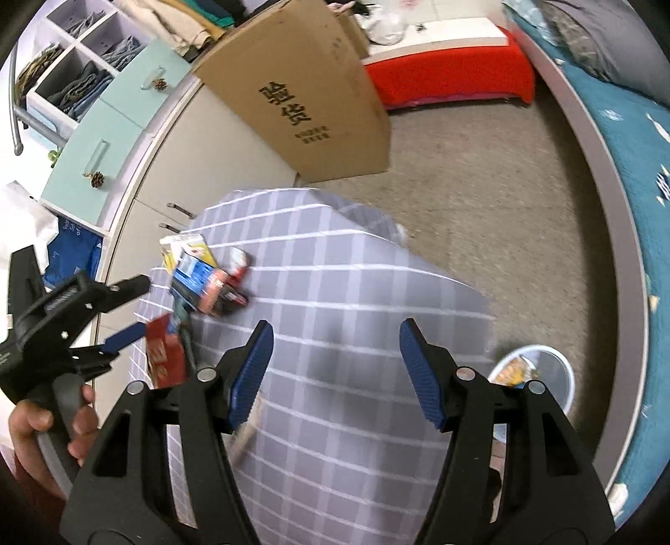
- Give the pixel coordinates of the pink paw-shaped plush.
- I don't see the pink paw-shaped plush anywhere in the frame.
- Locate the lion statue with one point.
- I can't see the lion statue here.
- For this image, is the camera closer to point (x=246, y=214) or not, when compared with the cabinet at (x=201, y=138)?
- Yep
- quick q: point (x=132, y=296) farther from cam than the floor at (x=482, y=189)?
- Nope
- Checking: how far is the white bin from my camera right now (mm)? Tell me briefly.
- 541 mm, roughly.
- Where in the image can you see the big cardboard box?
- (x=302, y=88)
- How far off is point (x=348, y=322) from point (x=131, y=377) (mm)? Tell me briefly.
- 506 mm or so.
